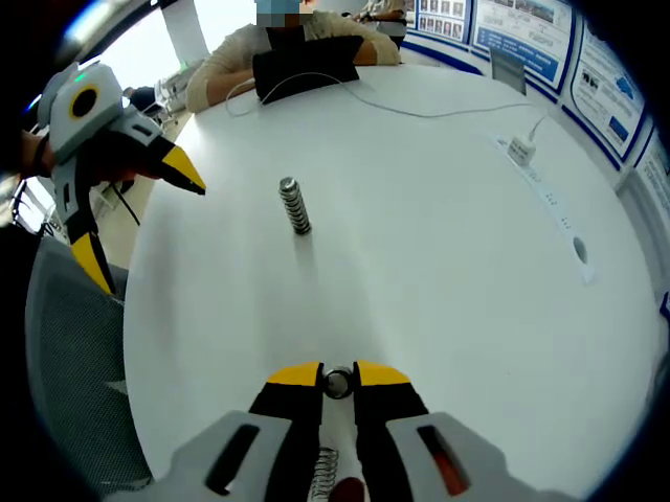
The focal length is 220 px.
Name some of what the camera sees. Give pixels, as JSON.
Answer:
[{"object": "held pin", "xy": [337, 384]}]

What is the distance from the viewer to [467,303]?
15.2 cm

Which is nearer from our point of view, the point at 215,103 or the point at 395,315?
the point at 395,315

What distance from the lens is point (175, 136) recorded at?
199.0 centimetres

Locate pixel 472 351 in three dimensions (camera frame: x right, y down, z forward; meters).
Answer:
(0.101, 0.071, 0.135)

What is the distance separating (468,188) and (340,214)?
148 mm

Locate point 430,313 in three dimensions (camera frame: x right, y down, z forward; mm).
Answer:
(68, 41, 152)

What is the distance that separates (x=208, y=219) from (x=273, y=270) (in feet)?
0.365

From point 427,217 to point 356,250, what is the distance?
0.250ft

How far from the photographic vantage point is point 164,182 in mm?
265

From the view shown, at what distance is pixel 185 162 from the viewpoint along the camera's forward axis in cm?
12.8

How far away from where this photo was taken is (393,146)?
24.3cm

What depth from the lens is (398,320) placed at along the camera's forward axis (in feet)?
0.499

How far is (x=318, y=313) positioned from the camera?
0.521 ft

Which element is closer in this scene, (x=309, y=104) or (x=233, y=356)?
(x=233, y=356)

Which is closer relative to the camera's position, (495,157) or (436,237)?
(436,237)

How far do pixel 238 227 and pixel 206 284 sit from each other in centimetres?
6.5

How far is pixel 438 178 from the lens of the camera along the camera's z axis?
0.214 metres
